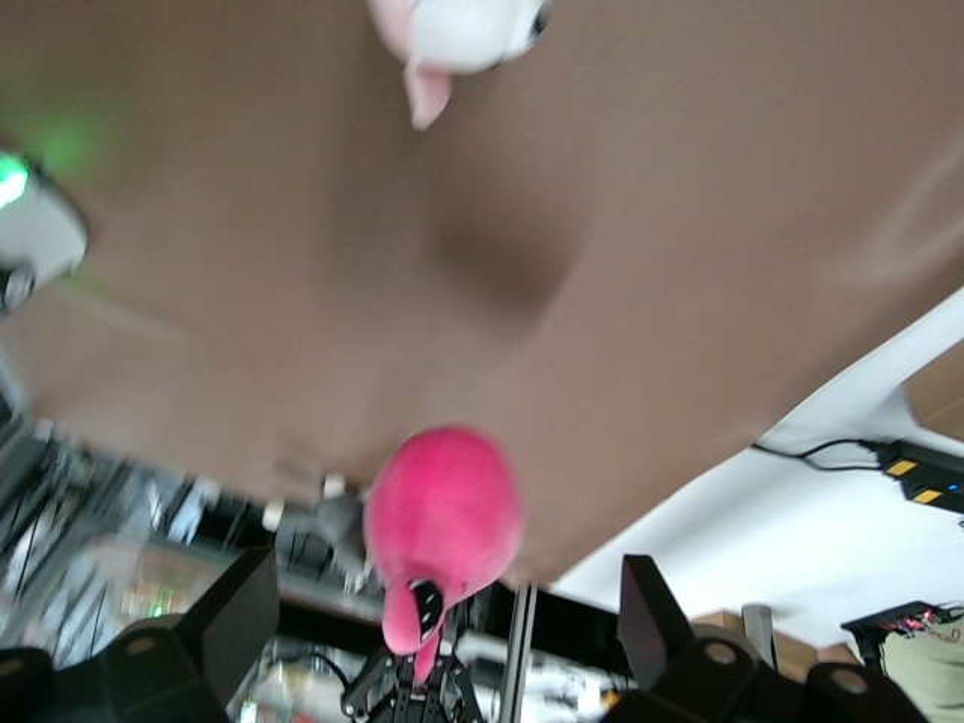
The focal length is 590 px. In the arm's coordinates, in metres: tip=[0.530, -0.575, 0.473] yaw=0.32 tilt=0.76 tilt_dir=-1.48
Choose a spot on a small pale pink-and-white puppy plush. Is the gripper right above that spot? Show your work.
Small pale pink-and-white puppy plush: pixel (443, 38)
Spot straight below the gripper: (589, 31)
Error right in the picture ~ -0.076 m
Error up in the picture ~ 0.044 m
Picture right, in the arm's axes = (cos(yaw), sin(yaw)) = (cos(0.32), sin(0.32)) = (0.949, 0.315)
Picture up, in the arm's axes = (-sin(yaw), cos(yaw)) = (-0.315, 0.949)
Move = error right * picture right + error up * picture up = -0.076 * (0.949, 0.315) + 0.044 * (-0.315, 0.949) = (-0.086, 0.018) m
Goal = tip + move = (0.530, -0.575) + (-0.086, 0.018) = (0.444, -0.557) m
Distance to move = sqrt((-0.086)**2 + 0.018**2) = 0.088 m
Lined up (within 0.02 m)? 0.088 >= 0.02, so no
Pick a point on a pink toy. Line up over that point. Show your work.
Pink toy: pixel (443, 511)
Spot straight below the gripper: (589, 31)
Error right in the picture ~ -0.050 m
Error up in the picture ~ -0.209 m
Picture right, in the arm's axes = (cos(yaw), sin(yaw)) = (cos(0.32), sin(0.32)) = (0.949, 0.315)
Picture up, in the arm's axes = (-sin(yaw), cos(yaw)) = (-0.315, 0.949)
Move = error right * picture right + error up * picture up = -0.050 * (0.949, 0.315) + (-0.209) * (-0.315, 0.949) = (0.018, -0.214) m
Goal = tip + move = (0.530, -0.575) + (0.018, -0.214) = (0.548, -0.789) m
Distance to move = sqrt(0.018**2 + (-0.214)**2) = 0.215 m
Lined up already (within 0.02 m)? 0.215 >= 0.02, so no
